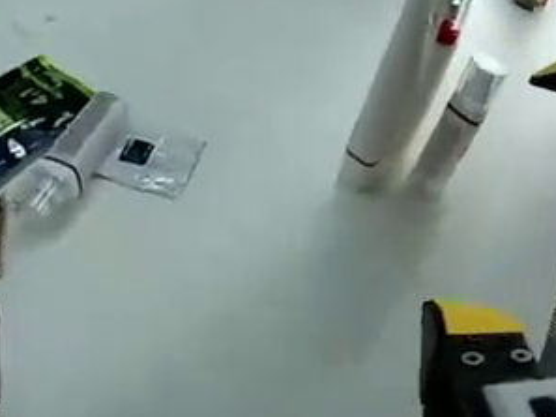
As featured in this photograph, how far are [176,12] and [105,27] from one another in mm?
97

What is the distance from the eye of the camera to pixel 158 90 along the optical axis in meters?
0.331

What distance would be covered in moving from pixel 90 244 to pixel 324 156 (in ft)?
0.629

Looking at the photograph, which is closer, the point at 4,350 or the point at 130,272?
the point at 4,350

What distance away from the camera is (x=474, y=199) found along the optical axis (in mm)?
325

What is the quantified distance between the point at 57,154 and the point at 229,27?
287 mm

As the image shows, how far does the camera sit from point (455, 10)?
0.227 meters

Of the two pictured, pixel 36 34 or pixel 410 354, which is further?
pixel 36 34

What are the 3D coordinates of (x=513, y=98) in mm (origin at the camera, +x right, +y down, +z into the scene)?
(341, -133, 473)

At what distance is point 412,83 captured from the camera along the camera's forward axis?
0.749 ft

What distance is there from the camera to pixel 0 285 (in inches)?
7.59

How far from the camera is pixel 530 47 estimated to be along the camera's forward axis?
65.6 cm

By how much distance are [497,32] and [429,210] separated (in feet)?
1.913

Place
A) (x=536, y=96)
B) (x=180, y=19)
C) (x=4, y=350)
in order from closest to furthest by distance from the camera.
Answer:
(x=4, y=350) → (x=180, y=19) → (x=536, y=96)

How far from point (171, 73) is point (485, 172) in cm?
32.4

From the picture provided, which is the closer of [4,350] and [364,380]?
[4,350]

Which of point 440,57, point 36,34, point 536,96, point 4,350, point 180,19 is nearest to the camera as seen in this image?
point 4,350

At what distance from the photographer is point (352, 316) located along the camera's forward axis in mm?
238

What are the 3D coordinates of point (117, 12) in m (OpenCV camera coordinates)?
(-0.195, -0.238, 0.412)

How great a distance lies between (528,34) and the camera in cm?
72.1

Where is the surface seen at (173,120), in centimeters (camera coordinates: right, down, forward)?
(-8.6, -7.2, 31.1)

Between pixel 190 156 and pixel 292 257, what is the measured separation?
4.28 inches

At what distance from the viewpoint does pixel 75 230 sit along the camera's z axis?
230 millimetres
